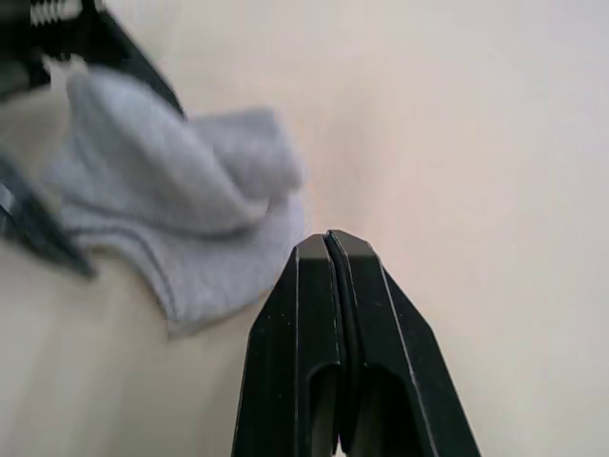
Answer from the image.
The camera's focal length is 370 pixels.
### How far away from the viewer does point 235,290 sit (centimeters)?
13.6

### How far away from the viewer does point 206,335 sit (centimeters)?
13.0

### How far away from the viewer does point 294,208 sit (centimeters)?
15.7

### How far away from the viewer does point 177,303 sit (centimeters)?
13.2

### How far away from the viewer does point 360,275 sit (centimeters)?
7.0

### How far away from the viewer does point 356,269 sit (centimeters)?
7.1

